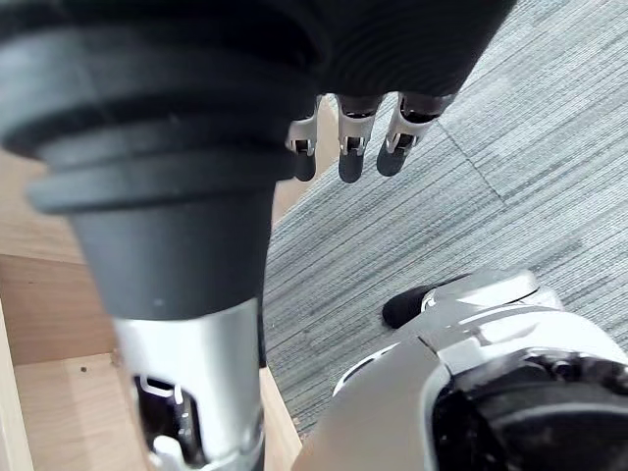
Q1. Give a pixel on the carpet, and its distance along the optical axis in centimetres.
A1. x=490, y=147, 58 cm

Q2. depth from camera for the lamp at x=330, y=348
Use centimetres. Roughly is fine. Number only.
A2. not in this picture

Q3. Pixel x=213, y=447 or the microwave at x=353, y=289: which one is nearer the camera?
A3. not in view

